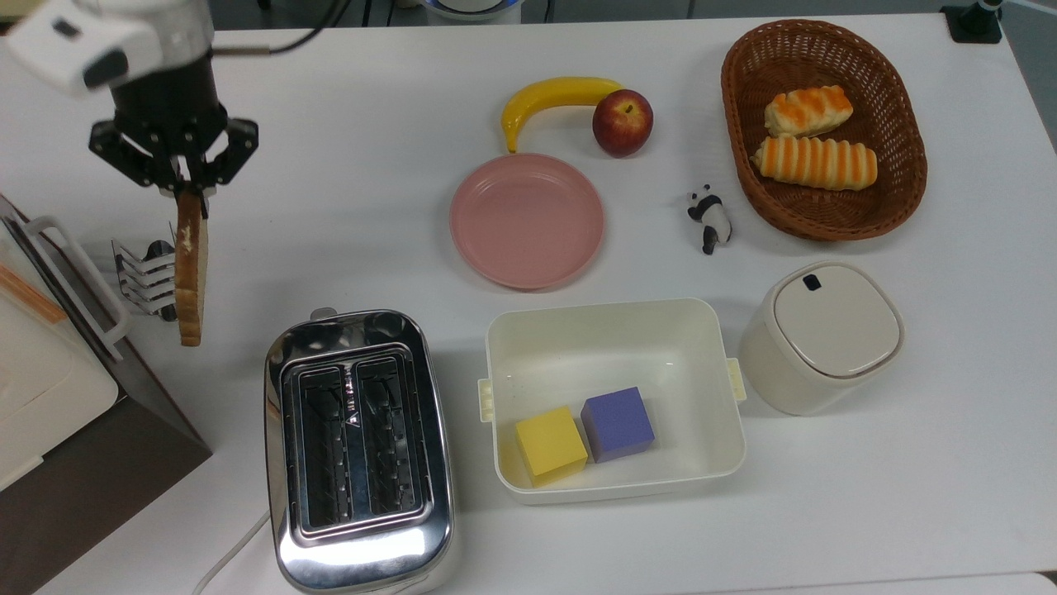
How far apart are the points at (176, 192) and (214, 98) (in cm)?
10.9
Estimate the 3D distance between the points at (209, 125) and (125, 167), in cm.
8.2
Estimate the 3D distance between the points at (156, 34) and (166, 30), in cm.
0.7
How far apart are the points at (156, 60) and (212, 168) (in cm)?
14.1
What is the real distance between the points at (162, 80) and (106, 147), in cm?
10.3
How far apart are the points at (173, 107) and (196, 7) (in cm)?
7.9
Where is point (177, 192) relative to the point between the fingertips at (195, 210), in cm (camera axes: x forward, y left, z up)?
-3.5, 0.0, 1.2
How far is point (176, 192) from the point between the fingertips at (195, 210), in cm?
3.6
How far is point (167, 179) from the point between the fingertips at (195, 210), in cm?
5.3
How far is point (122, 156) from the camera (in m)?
0.596
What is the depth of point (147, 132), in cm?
57.7
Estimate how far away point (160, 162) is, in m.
0.603
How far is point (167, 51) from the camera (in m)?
0.503
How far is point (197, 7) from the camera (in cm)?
50.3
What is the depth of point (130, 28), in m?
0.475
